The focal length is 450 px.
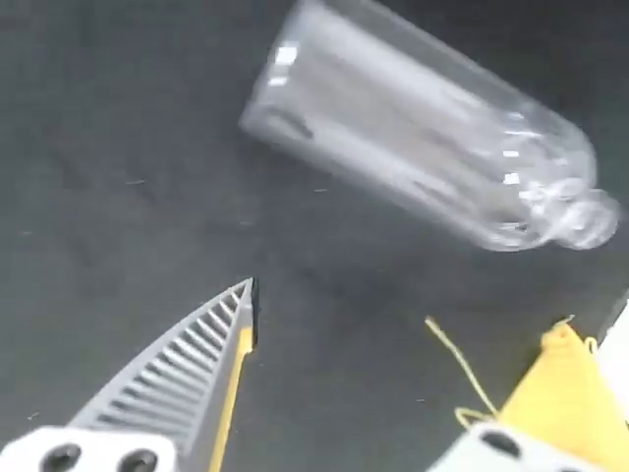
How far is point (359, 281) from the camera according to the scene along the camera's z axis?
17.4 cm

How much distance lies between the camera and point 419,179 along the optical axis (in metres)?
0.155

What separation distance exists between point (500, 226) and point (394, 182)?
0.041m

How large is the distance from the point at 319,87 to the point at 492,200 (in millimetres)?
71

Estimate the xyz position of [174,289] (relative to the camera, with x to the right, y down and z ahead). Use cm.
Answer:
(-5.3, 2.4, 18.3)

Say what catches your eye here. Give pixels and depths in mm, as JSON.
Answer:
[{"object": "open-necked bottle", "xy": [423, 167], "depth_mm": 153}]

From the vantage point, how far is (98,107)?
154mm

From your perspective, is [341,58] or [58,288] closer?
[341,58]

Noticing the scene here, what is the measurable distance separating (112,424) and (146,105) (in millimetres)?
107

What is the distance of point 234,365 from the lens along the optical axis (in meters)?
0.108

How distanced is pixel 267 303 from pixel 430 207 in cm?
7.4

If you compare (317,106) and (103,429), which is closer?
(103,429)

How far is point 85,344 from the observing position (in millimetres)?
199

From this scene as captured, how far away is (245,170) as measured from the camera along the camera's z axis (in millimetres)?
159

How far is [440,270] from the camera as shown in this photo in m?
0.169

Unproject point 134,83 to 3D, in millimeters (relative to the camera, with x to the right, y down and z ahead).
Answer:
(-56, -49, 150)

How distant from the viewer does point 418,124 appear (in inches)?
5.80
